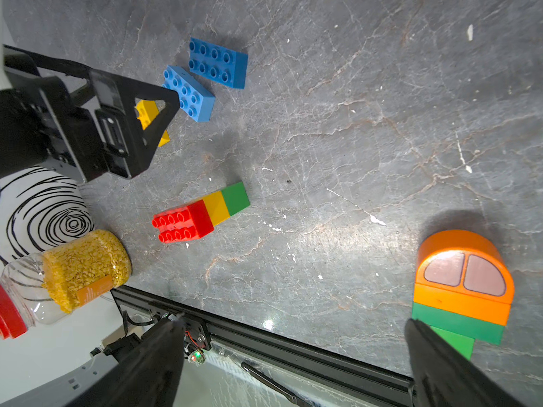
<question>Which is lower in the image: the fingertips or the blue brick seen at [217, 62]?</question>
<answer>the fingertips</answer>
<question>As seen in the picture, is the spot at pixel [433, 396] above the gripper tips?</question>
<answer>no</answer>
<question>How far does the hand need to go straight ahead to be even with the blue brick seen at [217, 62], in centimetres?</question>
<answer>21.0 centimetres</answer>
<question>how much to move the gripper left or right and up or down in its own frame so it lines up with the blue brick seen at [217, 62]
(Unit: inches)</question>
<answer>3.3 inches left / 4.1 inches up</answer>
